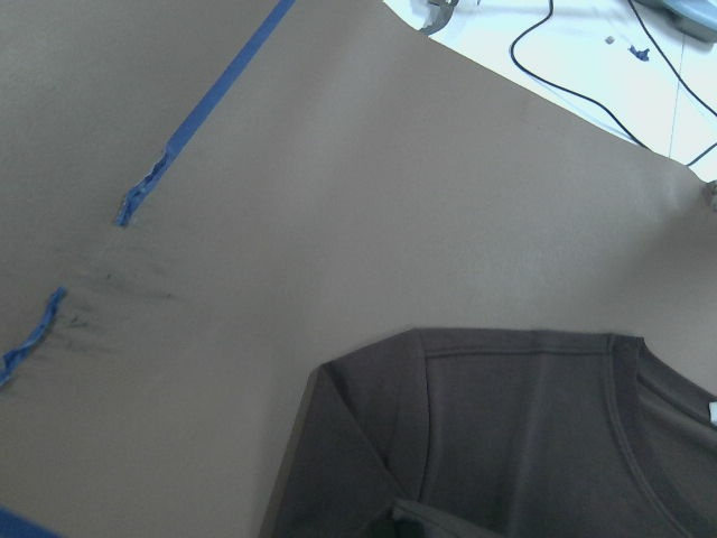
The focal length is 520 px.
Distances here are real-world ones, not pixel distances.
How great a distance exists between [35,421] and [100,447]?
32 millimetres

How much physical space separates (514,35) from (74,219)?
1.735 feet

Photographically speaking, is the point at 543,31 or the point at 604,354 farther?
the point at 543,31

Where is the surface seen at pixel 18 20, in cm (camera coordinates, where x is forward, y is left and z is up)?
(32.8, 21.7, 16.0)

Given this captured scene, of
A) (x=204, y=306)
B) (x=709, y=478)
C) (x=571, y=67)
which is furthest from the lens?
(x=571, y=67)

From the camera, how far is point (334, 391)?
0.28 m

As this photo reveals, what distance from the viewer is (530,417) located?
1.007 ft

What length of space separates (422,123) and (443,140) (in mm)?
19

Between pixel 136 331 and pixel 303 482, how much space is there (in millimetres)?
116

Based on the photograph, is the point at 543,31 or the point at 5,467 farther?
the point at 543,31

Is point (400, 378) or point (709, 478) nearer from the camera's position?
point (400, 378)

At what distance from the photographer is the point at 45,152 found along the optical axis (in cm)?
29.8

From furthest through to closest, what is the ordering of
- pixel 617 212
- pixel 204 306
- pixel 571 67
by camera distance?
pixel 571 67
pixel 617 212
pixel 204 306

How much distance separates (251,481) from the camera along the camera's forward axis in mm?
257

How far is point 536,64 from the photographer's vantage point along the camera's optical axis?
59.7 cm

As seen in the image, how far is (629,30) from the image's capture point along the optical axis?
669 mm

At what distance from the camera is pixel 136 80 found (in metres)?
0.33

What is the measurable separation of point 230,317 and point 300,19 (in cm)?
23.7

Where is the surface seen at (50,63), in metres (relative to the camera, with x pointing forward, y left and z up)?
(0.322, 0.192, 0.130)

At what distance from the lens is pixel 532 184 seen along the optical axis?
0.38 metres

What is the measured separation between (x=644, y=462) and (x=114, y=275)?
326 mm

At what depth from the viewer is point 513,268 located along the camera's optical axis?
34.8 centimetres

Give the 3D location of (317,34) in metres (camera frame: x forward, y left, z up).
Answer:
(0.386, 0.031, 0.176)
